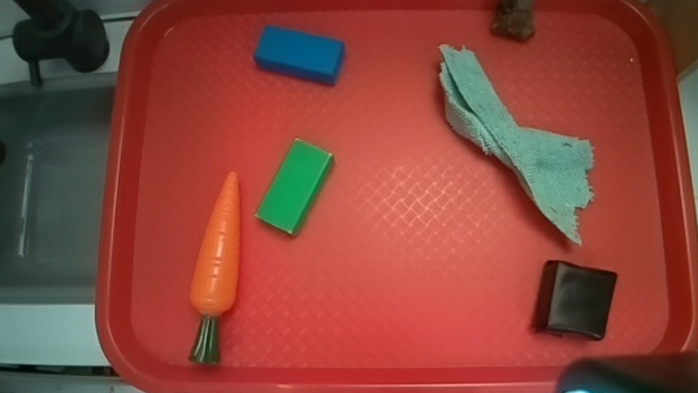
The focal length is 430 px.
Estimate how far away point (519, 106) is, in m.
0.326
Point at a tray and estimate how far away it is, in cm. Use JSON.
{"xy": [391, 376], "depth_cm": 29.6}
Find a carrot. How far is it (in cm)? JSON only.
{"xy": [217, 264], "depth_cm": 29.1}
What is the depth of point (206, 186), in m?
0.319
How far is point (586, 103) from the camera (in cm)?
32.7
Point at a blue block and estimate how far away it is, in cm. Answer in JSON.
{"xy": [300, 52], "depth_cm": 31.8}
